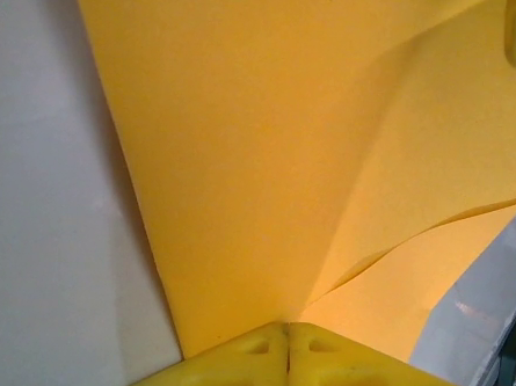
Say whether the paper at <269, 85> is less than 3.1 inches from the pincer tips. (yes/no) Yes
